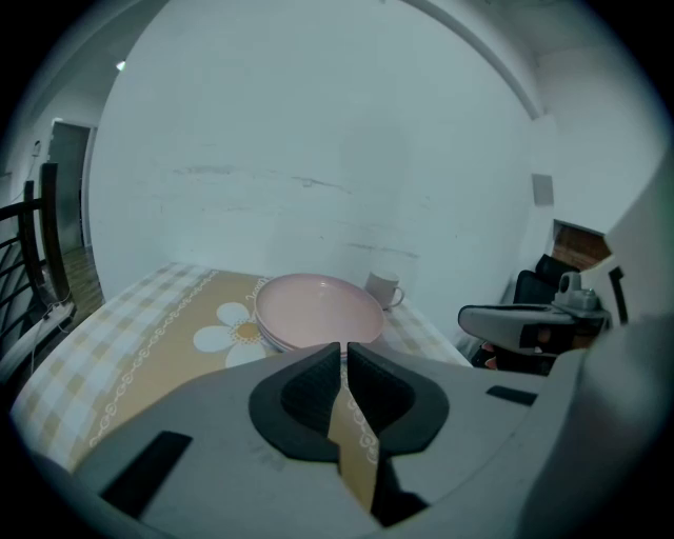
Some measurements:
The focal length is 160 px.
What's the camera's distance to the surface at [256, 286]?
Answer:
384 mm
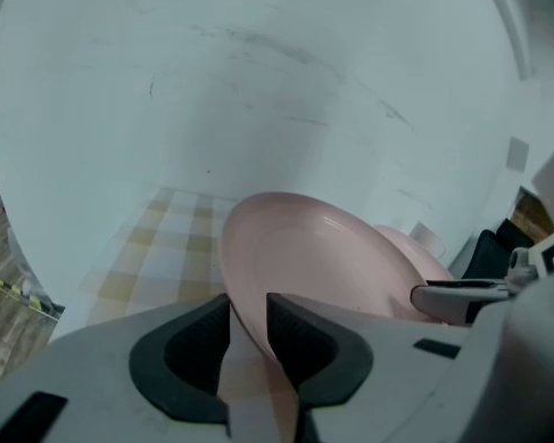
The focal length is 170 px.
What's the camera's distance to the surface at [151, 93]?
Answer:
183 mm
